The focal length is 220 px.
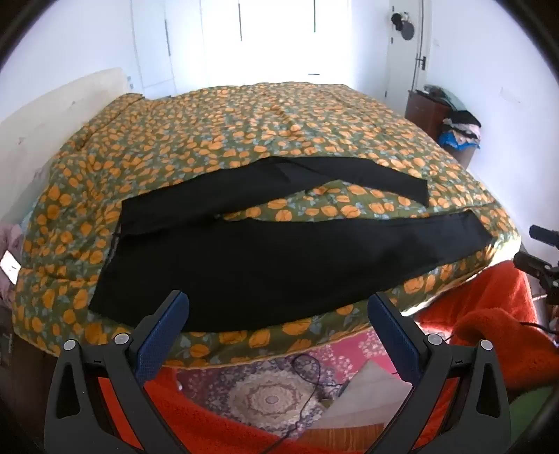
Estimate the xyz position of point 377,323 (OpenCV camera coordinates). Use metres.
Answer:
(0.053, 0.048, 0.095)

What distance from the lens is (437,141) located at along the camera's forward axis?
148.5 cm

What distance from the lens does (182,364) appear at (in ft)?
0.931

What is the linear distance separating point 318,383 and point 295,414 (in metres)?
0.138

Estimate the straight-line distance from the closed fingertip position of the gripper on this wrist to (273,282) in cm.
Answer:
22.1

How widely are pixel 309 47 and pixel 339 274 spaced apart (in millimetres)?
2500

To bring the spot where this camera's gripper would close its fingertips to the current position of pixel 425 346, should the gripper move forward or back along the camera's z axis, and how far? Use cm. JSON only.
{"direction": "back", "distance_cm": 7.2}

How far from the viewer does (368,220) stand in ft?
1.401

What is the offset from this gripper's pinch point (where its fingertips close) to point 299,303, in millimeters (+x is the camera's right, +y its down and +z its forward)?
(37, 78, 188)

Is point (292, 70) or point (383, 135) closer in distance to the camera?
point (383, 135)

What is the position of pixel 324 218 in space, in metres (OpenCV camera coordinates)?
(0.102, -0.026, 0.444)

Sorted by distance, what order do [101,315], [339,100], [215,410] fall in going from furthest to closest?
[339,100], [215,410], [101,315]

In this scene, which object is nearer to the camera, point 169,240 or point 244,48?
point 169,240

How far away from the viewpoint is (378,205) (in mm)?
467

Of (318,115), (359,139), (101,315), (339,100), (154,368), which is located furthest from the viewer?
(339,100)

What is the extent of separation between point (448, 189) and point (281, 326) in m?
0.645

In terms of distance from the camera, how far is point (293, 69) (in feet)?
6.198

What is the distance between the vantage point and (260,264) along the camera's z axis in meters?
0.367

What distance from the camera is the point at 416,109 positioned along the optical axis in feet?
4.845

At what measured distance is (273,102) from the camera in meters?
1.055

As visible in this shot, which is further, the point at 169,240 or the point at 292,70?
the point at 292,70

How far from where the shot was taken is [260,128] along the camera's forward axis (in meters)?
0.783

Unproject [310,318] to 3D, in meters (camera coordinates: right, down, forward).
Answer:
(0.053, 0.133, 0.304)

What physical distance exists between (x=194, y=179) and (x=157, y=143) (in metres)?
0.418

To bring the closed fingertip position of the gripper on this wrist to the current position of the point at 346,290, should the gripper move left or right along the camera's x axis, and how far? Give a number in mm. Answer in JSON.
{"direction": "right", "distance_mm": 114}

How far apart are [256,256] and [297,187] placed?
0.222m

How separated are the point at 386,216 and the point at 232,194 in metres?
0.365
